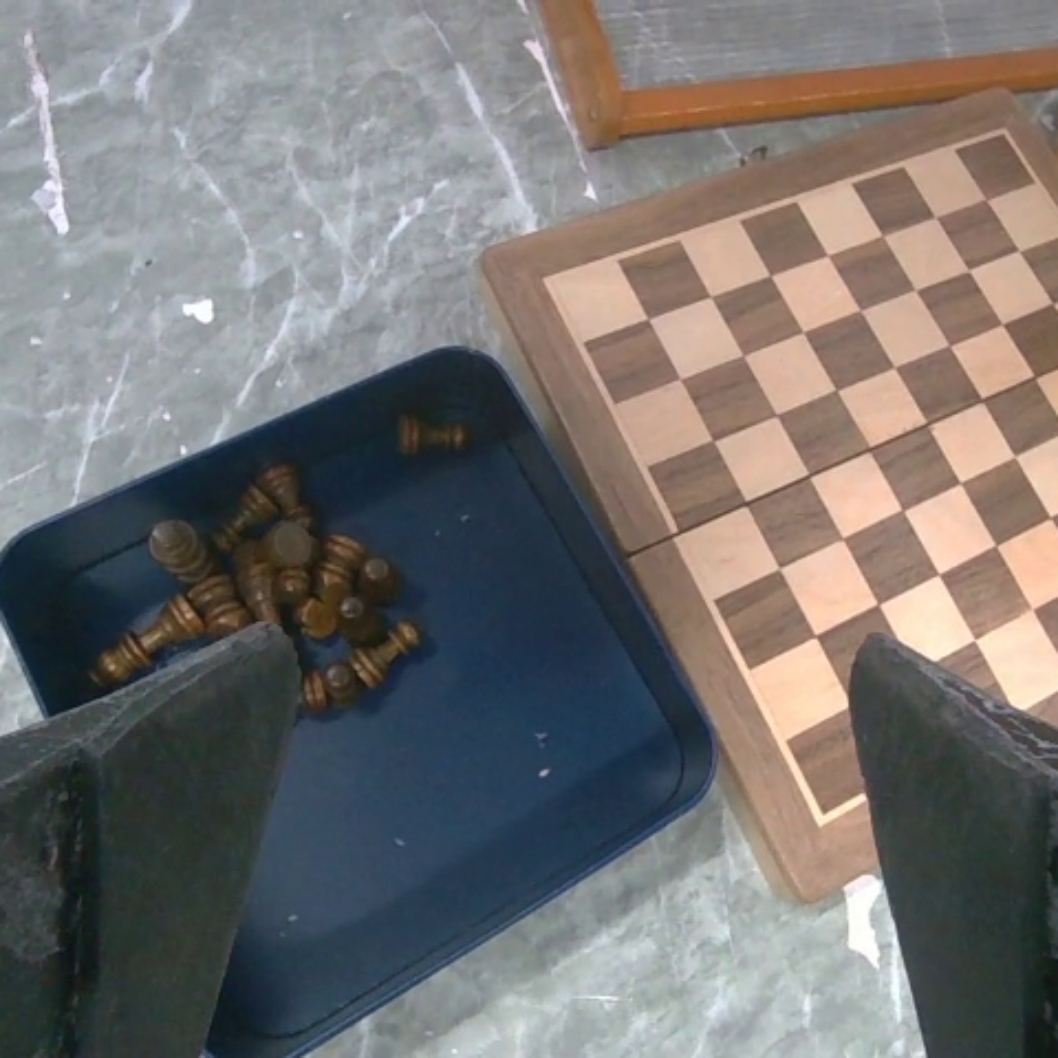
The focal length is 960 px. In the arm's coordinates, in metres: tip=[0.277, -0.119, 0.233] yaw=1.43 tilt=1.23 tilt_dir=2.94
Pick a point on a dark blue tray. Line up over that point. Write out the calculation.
Dark blue tray: pixel (523, 754)
Where the gripper would land: (486, 772)
Gap right in the picture ≈ 0.013 m
Gap up in the picture ≈ 0.007 m
Picture right, in the arm's axes = (cos(yaw), sin(yaw)) = (cos(1.43), sin(1.43)) = (0.140, 0.990)
Picture up, in the arm's axes = (-sin(yaw), cos(yaw)) = (-0.990, 0.140)
Move = gap right × picture right + gap up × picture up = 0.013 × (0.140, 0.990) + 0.007 × (-0.990, 0.140) = (-0.005, 0.014) m
Target = tip + move = (0.277, -0.119) + (-0.005, 0.014) = (0.272, -0.105) m
Length of the move = √((-0.005)² + 0.014²) = 0.015 m
Lined up already (within 0.02 m)? 0.015 < 0.02, so yes
